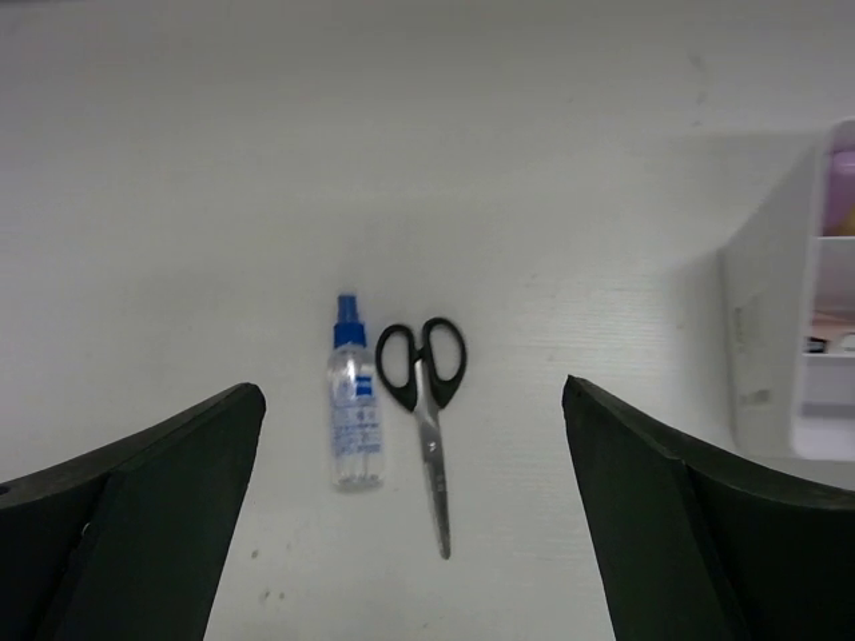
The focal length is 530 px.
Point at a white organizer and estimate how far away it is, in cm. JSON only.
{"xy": [784, 273], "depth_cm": 26.4}
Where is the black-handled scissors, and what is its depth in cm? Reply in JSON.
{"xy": [425, 393], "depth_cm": 35.9}
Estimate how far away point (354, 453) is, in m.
0.334
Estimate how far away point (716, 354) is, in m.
0.340
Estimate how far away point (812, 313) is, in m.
0.317
